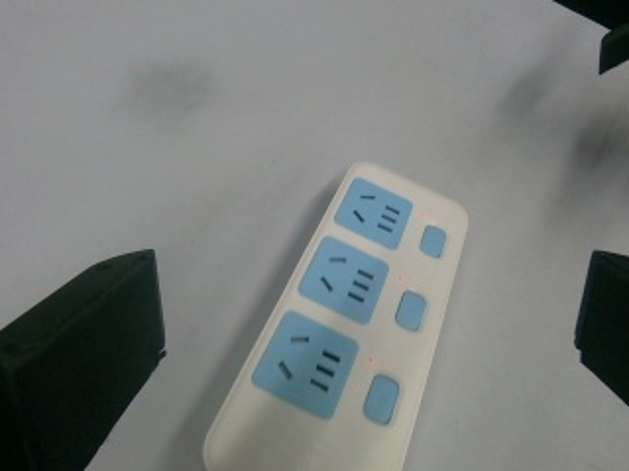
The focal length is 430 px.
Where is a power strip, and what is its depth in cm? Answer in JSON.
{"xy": [319, 407], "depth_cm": 16.3}
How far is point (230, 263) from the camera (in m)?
0.218
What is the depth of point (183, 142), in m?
0.252
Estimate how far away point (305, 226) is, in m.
0.240
